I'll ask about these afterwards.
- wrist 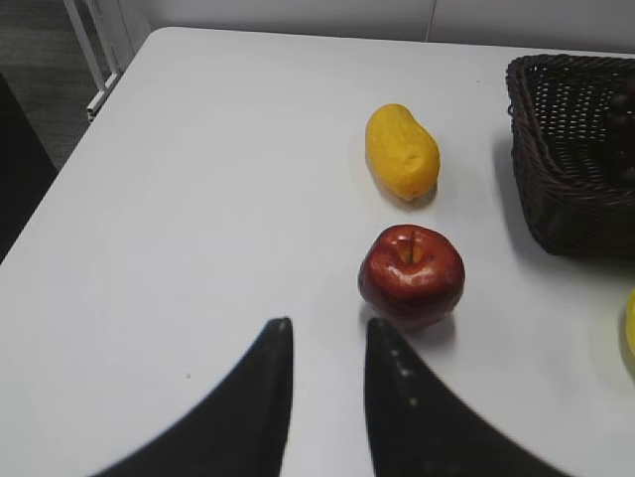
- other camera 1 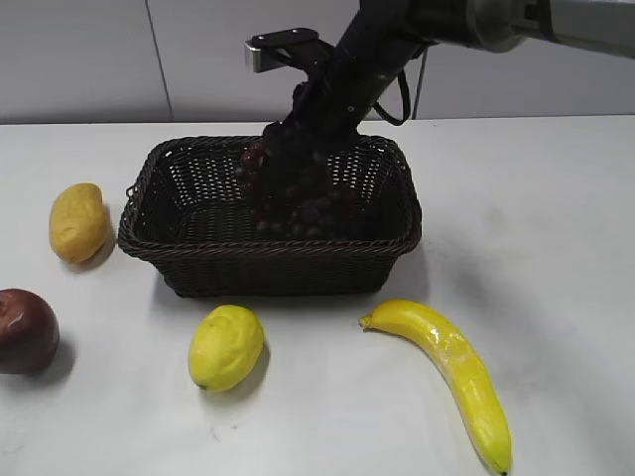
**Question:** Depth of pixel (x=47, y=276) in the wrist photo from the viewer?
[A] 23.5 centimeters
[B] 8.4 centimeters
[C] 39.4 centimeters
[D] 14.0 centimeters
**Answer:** [C] 39.4 centimeters

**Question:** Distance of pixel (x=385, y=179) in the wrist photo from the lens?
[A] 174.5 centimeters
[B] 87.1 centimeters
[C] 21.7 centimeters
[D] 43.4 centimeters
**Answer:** [D] 43.4 centimeters

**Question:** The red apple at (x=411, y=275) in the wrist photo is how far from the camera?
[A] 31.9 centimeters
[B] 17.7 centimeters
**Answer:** [A] 31.9 centimeters

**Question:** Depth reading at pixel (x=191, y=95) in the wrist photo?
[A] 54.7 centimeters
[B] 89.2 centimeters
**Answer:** [A] 54.7 centimeters

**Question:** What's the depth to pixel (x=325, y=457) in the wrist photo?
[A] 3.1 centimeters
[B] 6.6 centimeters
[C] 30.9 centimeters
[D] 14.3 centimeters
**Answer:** [C] 30.9 centimeters

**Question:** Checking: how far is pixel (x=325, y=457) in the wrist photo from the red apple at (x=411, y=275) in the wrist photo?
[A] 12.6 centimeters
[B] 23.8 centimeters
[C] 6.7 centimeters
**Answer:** [A] 12.6 centimeters

